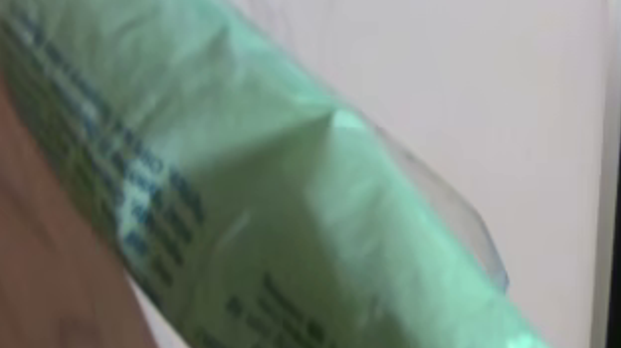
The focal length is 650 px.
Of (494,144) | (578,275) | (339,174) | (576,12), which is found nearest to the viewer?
(339,174)

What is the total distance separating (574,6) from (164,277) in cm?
38.1

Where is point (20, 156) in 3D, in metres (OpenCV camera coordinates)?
(-0.162, -0.009, 0.394)

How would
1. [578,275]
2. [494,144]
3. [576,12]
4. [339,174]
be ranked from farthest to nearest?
[578,275] > [494,144] > [576,12] > [339,174]

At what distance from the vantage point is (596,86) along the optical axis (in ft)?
1.345

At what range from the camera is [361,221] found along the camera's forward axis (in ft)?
0.198

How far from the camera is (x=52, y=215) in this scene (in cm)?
41.8

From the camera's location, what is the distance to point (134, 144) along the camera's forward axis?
6.9cm

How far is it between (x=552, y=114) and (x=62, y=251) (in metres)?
0.326

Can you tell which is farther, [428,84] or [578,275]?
[578,275]

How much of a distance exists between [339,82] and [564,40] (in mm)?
145

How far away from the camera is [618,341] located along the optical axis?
0.610 meters

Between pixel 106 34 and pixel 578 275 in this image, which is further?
pixel 578 275

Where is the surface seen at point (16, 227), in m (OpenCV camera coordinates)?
(-0.160, 0.031, 0.381)

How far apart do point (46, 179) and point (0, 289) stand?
3.17 inches

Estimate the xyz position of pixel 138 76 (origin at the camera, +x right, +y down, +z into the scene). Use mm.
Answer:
(-17, -10, 71)

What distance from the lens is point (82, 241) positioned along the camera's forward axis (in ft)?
1.466

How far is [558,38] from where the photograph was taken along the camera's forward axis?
1.301ft

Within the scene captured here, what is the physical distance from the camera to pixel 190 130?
6.8 centimetres

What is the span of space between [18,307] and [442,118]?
0.275m

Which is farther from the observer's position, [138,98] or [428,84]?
[428,84]

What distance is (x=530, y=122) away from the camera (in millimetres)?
424

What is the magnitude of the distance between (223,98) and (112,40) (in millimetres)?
14
